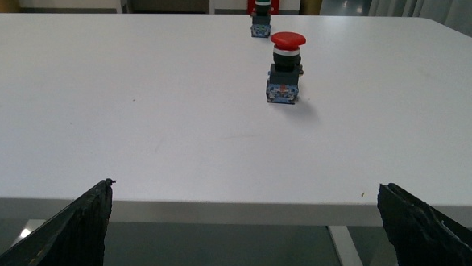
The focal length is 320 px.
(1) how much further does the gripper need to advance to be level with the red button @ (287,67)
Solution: Approximately 252mm
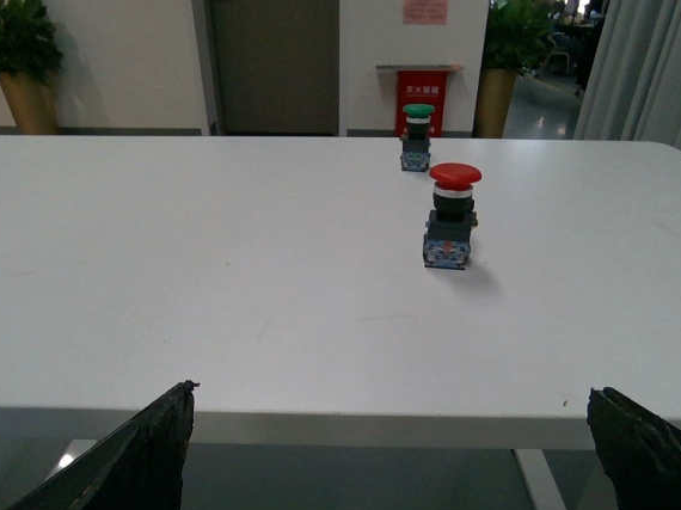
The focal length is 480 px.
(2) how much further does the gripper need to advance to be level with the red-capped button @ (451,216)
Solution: Approximately 254mm
